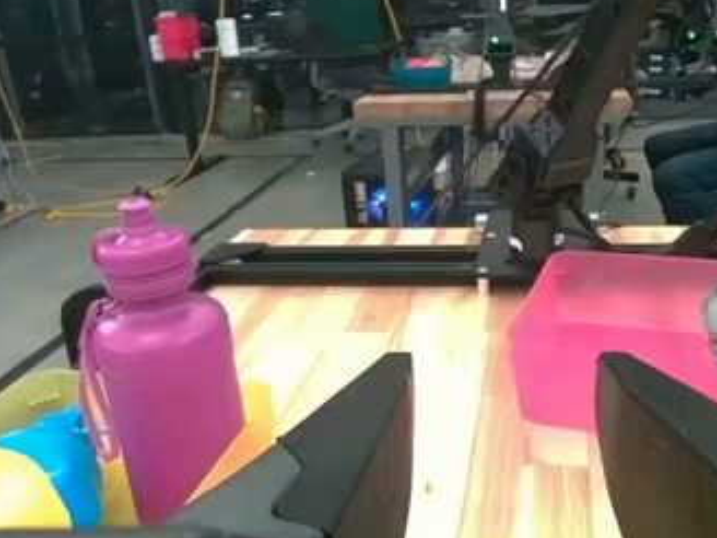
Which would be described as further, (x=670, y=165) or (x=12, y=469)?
(x=670, y=165)

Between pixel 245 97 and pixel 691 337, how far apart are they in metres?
4.757

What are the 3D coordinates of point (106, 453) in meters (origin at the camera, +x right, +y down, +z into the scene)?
(-0.147, 0.109, 0.440)

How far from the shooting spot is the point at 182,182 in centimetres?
442.8

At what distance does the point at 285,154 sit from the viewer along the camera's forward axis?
4.841 meters

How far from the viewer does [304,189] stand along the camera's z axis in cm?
404.5

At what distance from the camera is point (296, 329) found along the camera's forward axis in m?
0.697

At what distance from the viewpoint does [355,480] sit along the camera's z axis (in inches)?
2.63

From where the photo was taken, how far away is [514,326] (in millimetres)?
492

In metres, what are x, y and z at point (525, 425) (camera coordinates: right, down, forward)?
(0.121, 0.113, 0.502)

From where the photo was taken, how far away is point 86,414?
0.438 meters

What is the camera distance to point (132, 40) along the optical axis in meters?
5.095

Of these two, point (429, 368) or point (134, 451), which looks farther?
point (429, 368)

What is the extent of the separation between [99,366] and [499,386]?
29.6cm

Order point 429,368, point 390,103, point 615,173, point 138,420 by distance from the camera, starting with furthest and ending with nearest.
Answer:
point 615,173 → point 390,103 → point 429,368 → point 138,420

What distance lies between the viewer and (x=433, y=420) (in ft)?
1.708

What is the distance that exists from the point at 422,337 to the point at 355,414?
0.569 metres

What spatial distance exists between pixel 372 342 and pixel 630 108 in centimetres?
141.2

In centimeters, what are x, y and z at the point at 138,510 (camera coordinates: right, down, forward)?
(-12.8, 14.3, 43.9)

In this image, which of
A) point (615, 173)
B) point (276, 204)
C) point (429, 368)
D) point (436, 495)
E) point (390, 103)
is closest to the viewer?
point (436, 495)

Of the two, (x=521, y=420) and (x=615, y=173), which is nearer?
(x=521, y=420)

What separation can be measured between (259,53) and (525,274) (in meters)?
3.690

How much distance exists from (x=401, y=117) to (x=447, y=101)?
0.461ft
